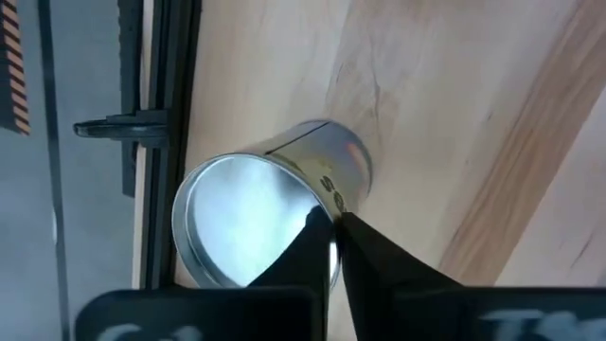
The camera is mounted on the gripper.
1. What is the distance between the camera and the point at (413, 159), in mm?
179 millimetres.
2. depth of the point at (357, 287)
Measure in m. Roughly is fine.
0.08 metres.
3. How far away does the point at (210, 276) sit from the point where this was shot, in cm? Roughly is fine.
14 centimetres.
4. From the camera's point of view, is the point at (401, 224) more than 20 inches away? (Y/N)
N.
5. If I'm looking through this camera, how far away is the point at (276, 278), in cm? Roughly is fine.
6 centimetres.
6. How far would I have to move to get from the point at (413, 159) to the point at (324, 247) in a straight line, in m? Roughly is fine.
0.12 metres.
